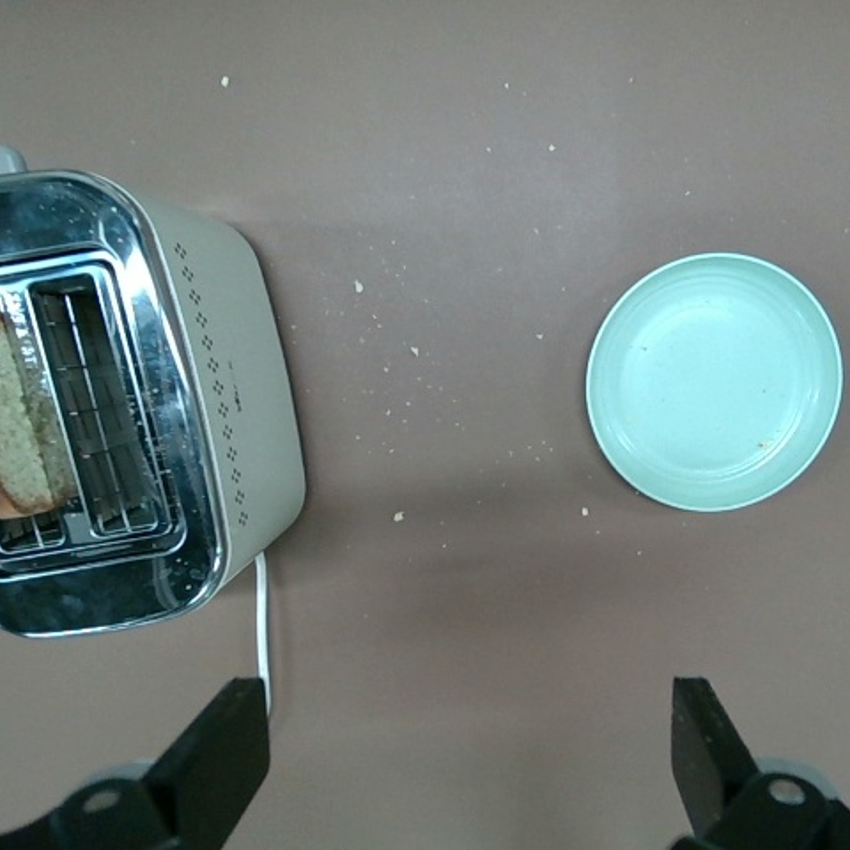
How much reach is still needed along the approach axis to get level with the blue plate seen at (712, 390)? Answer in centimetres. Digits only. 38.8
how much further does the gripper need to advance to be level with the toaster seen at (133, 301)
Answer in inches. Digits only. 7.9
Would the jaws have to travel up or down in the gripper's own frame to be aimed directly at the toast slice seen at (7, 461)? up
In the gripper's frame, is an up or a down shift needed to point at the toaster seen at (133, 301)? up
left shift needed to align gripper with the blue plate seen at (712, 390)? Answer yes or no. no
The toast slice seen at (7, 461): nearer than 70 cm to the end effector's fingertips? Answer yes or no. yes
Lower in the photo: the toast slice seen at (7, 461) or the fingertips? the fingertips
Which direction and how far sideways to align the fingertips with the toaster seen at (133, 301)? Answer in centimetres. left by 18.8
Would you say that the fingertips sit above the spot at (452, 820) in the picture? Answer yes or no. yes
